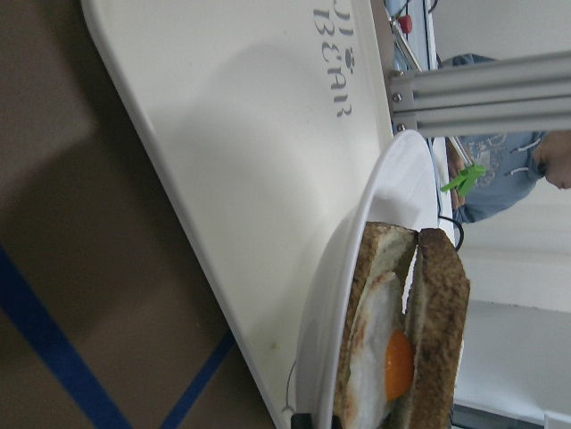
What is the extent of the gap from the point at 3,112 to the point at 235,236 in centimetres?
12.1

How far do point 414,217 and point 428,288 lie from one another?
0.306 ft

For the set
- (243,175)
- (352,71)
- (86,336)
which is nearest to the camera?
(86,336)

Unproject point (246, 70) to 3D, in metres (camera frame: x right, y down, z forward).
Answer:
(-0.022, -0.081, 0.228)

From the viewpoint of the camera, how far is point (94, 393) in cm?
15.9

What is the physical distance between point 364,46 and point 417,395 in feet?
0.982

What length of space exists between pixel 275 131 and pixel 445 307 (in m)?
0.145

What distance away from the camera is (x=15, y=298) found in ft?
0.438

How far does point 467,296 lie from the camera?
16.0 cm

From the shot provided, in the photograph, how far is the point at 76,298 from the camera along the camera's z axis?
5.96 inches

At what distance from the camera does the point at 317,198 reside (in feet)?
0.992

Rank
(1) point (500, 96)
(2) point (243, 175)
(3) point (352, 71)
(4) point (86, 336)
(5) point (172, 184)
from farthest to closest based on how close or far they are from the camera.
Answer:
(1) point (500, 96) → (3) point (352, 71) → (2) point (243, 175) → (5) point (172, 184) → (4) point (86, 336)

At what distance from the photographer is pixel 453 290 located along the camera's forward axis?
6.36 inches

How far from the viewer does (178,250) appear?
193mm

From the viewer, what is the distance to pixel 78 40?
0.148m

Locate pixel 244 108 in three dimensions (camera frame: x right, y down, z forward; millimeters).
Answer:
(-23, -59, 228)

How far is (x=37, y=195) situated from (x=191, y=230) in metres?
0.066

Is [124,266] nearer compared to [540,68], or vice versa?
[124,266]

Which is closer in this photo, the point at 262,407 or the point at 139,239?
the point at 139,239

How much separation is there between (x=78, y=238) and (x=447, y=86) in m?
0.359

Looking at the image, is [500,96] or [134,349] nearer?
[134,349]

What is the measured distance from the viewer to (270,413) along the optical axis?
0.250 metres

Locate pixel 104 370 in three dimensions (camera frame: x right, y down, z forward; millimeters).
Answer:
(-71, 60, 162)
